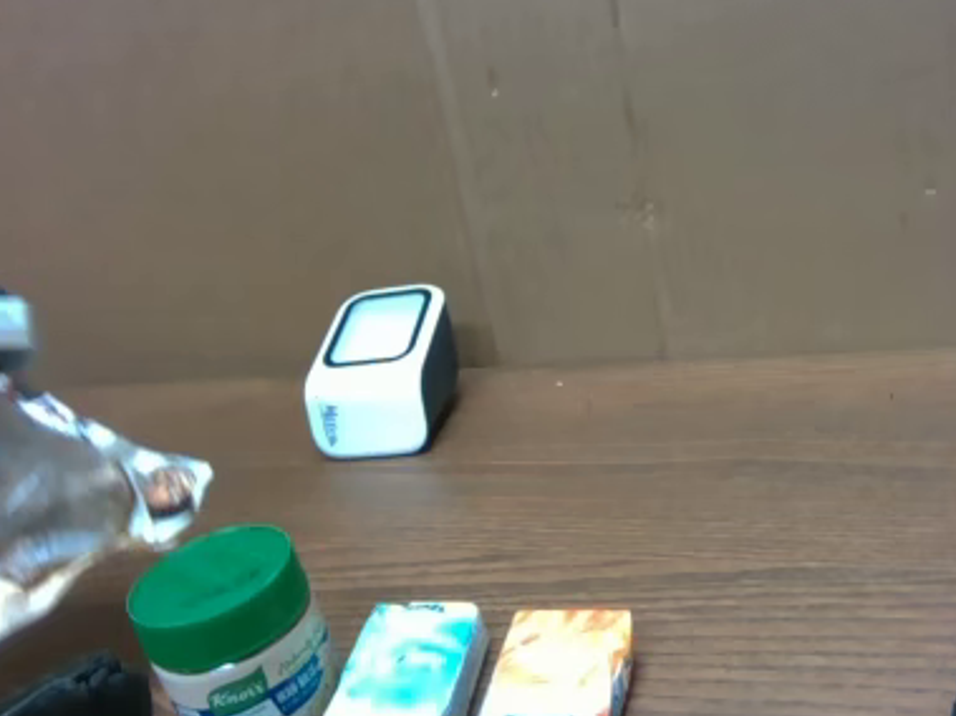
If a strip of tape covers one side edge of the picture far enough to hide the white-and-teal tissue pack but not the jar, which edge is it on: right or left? right
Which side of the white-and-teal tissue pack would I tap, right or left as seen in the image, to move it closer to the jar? right
